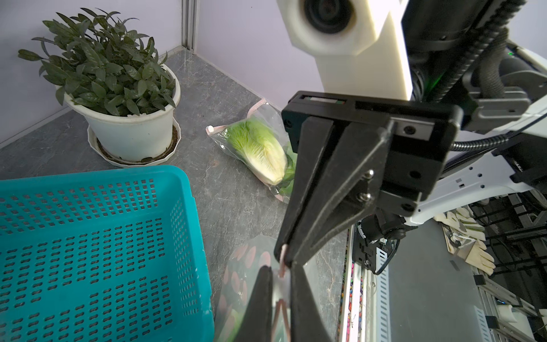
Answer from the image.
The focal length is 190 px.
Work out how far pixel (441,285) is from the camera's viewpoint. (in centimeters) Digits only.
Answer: 58.2
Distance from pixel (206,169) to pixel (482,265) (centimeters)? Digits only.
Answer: 99.5
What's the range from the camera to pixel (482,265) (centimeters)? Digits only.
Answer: 69.1
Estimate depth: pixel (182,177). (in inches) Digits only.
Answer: 12.8
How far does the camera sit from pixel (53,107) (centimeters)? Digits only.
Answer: 39.0
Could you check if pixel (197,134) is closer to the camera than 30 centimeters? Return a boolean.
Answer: False
